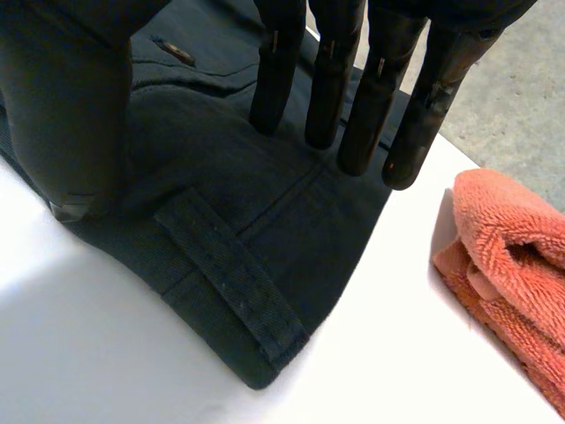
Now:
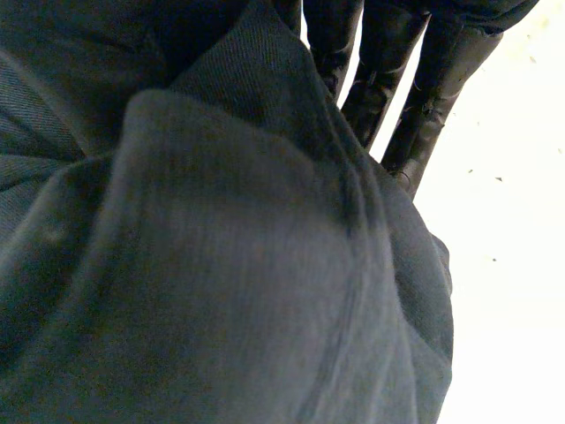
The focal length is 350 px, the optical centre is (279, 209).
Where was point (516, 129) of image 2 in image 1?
out of view
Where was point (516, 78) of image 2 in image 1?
out of view
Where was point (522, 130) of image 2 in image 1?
out of view
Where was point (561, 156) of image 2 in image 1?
out of view
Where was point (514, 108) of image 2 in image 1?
out of view
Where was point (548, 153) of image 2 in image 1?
out of view
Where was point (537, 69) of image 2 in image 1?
out of view
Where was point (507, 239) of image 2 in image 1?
out of view
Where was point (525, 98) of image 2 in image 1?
out of view
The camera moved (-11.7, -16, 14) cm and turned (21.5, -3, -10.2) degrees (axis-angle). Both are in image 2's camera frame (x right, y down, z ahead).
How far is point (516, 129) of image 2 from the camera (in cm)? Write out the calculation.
In image 1: out of view, so can't triangulate
Depth by eye: about 49.3 cm
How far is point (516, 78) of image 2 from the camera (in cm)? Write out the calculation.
In image 1: out of view, so can't triangulate
Depth by eye: about 49.5 cm
